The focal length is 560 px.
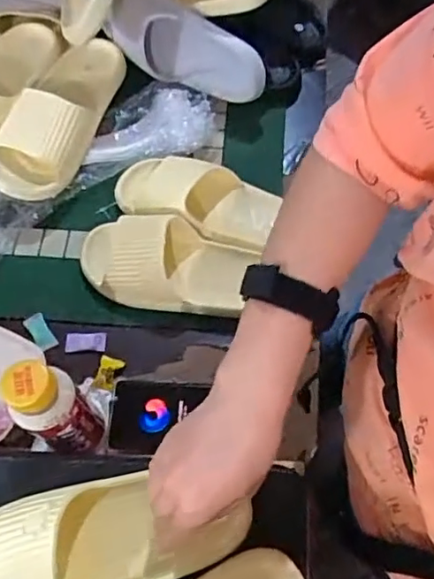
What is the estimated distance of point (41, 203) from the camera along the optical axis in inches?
28.14

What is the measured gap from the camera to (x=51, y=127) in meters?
0.704

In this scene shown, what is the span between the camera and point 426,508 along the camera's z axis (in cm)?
31.7

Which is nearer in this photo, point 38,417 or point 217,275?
point 38,417

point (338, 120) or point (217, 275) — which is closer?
point (338, 120)

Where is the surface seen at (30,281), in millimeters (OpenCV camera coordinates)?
(-224, -10, 701)

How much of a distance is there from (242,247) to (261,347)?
0.322 m

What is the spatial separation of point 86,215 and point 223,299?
217 millimetres

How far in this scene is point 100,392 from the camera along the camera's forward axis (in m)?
0.631

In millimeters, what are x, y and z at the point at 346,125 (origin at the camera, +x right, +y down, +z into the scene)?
(81, -102, 339)

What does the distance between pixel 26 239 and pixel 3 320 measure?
0.349 feet

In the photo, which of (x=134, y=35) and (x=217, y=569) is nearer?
(x=217, y=569)

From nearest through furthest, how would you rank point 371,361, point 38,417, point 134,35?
point 371,361 < point 38,417 < point 134,35

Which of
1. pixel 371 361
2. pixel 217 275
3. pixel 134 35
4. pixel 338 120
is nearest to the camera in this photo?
pixel 338 120

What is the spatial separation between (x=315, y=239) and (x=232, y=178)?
1.151 ft

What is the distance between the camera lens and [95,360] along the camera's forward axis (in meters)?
0.650

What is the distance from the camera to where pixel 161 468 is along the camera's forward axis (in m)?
0.387

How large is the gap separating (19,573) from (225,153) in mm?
555

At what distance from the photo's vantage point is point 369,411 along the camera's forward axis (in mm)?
422

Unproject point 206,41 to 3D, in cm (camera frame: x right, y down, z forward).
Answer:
(-1.3, -33.1, 74.3)

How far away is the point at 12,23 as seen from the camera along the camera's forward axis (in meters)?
0.807

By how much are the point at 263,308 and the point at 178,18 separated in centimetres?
51.0

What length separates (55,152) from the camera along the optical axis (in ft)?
2.368
